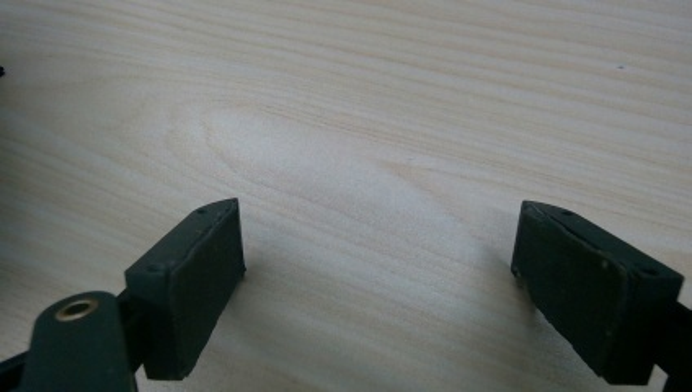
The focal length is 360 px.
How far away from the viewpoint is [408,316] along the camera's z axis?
9.6 centimetres

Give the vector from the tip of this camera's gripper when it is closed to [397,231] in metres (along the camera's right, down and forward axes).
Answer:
(0.007, 0.004, -0.004)

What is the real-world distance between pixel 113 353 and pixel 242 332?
4.9 cm

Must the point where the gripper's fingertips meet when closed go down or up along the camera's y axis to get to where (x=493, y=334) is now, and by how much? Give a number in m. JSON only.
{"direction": "down", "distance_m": 0.030}

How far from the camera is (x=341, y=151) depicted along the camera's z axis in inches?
4.85

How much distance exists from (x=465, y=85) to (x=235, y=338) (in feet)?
0.392

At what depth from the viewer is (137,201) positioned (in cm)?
11.4

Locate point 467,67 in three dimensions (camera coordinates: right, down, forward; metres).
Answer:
(0.049, -0.052, 0.143)

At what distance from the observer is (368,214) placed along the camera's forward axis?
111 millimetres

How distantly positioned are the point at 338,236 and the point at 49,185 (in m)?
0.099

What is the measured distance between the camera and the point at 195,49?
5.89 inches

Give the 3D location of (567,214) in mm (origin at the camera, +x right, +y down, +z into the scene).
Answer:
(49, 4, 77)

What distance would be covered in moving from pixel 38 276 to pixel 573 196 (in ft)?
0.541

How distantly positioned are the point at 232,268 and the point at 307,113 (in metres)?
0.069

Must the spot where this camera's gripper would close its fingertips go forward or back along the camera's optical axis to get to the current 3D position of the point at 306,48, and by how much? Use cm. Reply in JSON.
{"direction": "forward", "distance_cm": 3.7}

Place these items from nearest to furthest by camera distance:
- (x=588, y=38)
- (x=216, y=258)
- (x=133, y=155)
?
(x=216, y=258) < (x=133, y=155) < (x=588, y=38)

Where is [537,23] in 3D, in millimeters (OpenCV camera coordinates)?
(85, -76, 157)

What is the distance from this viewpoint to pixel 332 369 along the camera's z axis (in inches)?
3.54

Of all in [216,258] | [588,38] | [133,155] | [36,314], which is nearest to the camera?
[216,258]

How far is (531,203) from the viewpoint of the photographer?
0.272 ft

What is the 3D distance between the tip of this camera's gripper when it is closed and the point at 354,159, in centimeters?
2.2

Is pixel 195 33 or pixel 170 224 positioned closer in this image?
pixel 170 224

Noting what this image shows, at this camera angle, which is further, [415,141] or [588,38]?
[588,38]

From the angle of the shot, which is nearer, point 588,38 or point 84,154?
point 84,154

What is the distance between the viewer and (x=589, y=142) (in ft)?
0.408

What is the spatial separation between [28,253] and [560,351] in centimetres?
15.4

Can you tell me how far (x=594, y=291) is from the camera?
6.4 cm
